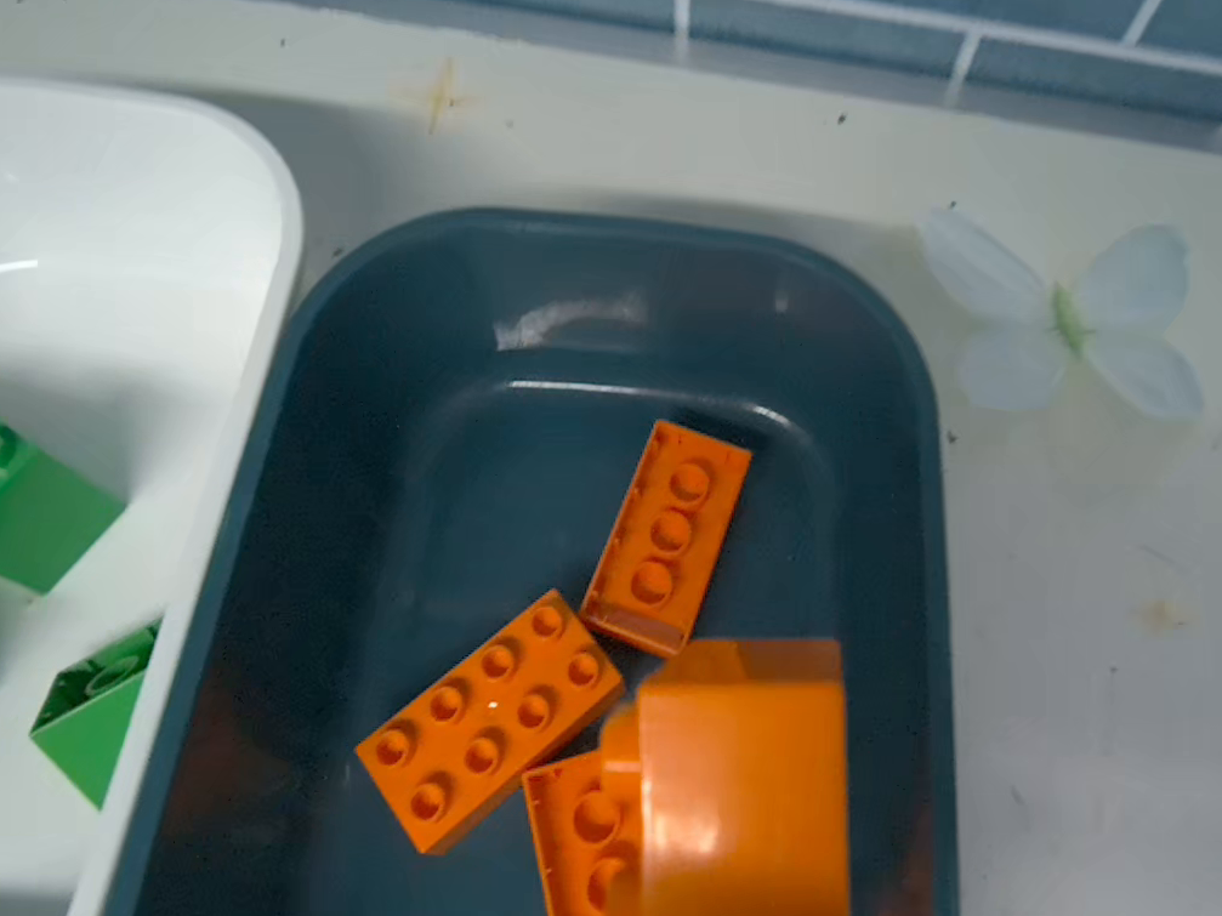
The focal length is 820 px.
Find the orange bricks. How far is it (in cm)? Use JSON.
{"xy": [493, 724], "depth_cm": 21.5}
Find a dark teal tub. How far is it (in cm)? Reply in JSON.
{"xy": [920, 451], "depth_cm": 20.4}
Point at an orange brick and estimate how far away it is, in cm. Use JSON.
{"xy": [732, 854], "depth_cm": 7.4}
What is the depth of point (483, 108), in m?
0.320
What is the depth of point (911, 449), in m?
0.210
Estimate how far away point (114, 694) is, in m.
0.202
